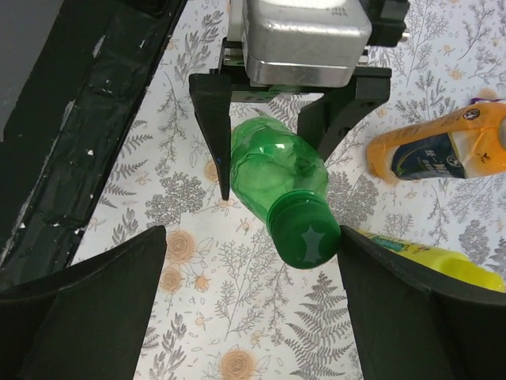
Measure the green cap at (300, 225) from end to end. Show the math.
Real span ≈ 3.6 cm
Endpoints: (285, 194), (320, 264)
Apparent span = √((320 - 285)² + (264 - 194)²) = 78 px
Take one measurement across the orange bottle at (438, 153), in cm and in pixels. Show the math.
Real span ≈ 6.3 cm
Endpoints: (434, 119), (442, 177)
Apparent span = √((442 - 434)² + (177 - 119)²) = 59 px
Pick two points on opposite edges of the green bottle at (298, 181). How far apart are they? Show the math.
Real span ≈ 5.3 cm
Endpoints: (254, 214), (323, 163)
Apparent span = √((323 - 254)² + (214 - 163)²) = 86 px
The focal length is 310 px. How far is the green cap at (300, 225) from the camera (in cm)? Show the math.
Depth = focal length × real span / apparent span = 310 × 3.6 / 78 = 14.3 cm
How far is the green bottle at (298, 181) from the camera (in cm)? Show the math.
Depth = focal length × real span / apparent span = 310 × 5.3 / 86 = 19.1 cm
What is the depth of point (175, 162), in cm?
38.7
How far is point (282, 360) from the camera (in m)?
0.41
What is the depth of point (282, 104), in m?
0.41
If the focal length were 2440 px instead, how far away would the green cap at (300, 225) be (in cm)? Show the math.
Depth = focal length × real span / apparent span = 2440 × 3.6 / 78 = 112.6 cm
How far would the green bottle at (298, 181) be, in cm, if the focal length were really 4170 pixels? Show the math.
Depth = focal length × real span / apparent span = 4170 × 5.3 / 86 = 257.0 cm
